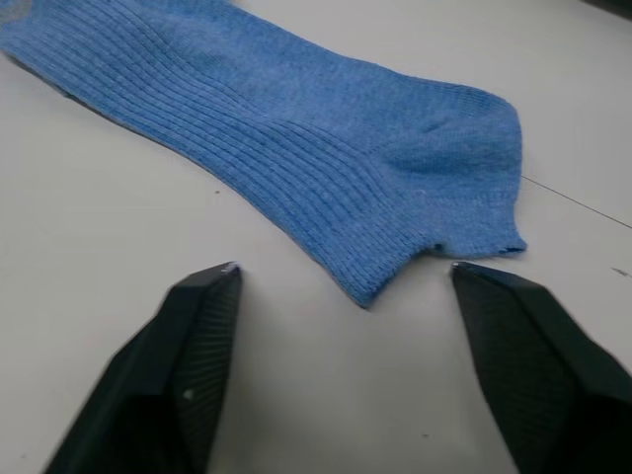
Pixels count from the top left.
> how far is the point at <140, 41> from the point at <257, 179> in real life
approximately 67 mm
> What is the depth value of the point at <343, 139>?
approximately 122 mm
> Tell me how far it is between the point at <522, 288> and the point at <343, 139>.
approximately 69 mm
